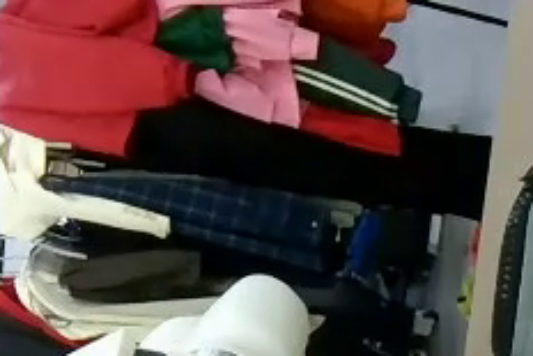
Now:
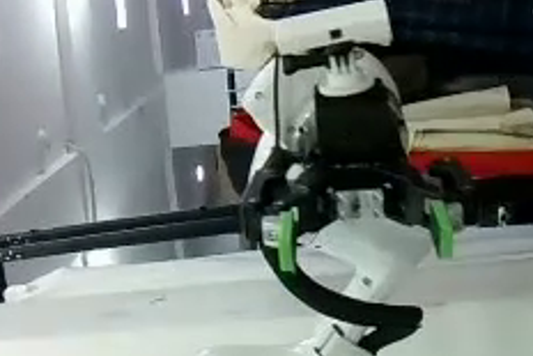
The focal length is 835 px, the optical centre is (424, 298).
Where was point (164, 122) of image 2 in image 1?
out of view
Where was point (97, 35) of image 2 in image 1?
out of view
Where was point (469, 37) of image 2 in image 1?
[245, 241]
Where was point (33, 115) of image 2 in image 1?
out of view
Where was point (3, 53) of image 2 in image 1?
out of view
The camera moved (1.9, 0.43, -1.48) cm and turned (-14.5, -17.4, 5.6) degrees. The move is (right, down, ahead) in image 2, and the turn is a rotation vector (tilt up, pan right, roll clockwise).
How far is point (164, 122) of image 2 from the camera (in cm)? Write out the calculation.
Same point in image 1: out of view, so can't triangulate
Depth ≈ 616.6 cm
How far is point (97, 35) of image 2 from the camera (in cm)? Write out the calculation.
Same point in image 1: out of view, so can't triangulate
Depth ≈ 446.6 cm
